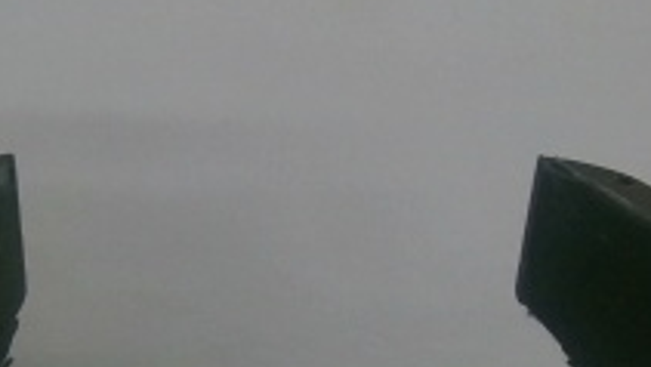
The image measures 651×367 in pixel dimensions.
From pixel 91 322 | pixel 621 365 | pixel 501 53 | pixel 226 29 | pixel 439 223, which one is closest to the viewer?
pixel 621 365

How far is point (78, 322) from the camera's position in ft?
0.41

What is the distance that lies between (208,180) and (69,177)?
32 millimetres

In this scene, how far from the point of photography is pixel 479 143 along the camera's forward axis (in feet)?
0.62

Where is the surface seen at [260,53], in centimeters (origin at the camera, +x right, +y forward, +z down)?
(-1.9, 18.7, -3.6)

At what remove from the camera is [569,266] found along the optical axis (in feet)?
0.32

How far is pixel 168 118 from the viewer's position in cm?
16.3

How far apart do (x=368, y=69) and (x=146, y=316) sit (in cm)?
10.0

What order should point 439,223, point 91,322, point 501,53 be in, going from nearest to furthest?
point 91,322 → point 439,223 → point 501,53

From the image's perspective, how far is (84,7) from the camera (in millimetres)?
178

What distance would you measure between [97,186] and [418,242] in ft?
0.25

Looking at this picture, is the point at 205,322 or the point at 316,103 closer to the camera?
the point at 205,322

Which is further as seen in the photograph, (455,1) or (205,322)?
(455,1)

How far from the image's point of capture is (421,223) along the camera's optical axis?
16.6 cm

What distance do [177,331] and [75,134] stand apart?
0.180ft

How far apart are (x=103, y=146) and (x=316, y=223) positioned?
5.3 cm

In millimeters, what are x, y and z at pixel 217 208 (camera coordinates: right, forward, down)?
(-25, 151, 6)

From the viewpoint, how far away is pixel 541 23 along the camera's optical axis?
234 millimetres

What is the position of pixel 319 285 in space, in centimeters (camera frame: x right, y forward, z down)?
(-0.2, 14.7, 2.2)

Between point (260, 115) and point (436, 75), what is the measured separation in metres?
0.06

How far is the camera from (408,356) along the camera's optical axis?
143 mm

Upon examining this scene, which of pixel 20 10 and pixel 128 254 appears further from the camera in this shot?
pixel 20 10

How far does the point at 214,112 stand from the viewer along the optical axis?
169 mm
